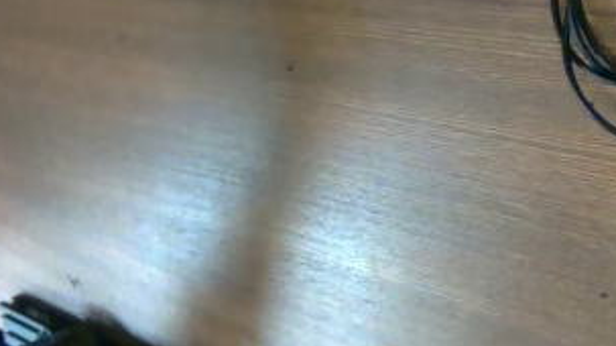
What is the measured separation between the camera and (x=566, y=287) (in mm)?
330

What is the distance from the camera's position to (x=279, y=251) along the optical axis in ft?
1.529

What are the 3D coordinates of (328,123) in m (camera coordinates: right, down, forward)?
(0.014, -0.030, 0.403)

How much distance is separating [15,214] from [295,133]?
394 millimetres

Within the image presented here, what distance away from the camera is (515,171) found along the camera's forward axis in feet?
1.080

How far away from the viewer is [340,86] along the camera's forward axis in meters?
0.387

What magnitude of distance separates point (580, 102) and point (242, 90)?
225 mm

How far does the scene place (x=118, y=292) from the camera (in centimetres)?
61.9

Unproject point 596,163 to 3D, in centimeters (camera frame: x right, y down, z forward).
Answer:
(13.8, -0.4, 29.9)

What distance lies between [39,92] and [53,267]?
0.575 ft

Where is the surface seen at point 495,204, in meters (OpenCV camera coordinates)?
(0.100, 0.017, 0.343)

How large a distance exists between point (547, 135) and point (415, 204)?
9.4 cm

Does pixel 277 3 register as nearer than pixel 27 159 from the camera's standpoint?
Yes

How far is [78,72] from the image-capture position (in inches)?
21.91

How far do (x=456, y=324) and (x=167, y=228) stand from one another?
0.833 feet

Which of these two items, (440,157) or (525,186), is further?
(440,157)

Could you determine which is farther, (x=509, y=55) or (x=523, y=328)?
(x=523, y=328)

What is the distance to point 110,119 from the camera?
0.547 meters

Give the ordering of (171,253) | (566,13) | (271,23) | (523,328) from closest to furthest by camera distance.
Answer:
(566,13) → (523,328) → (271,23) → (171,253)

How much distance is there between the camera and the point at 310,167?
423 mm

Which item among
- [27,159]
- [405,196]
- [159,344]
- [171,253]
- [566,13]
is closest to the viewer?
[566,13]

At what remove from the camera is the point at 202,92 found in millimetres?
468

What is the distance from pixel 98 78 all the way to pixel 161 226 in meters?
0.125
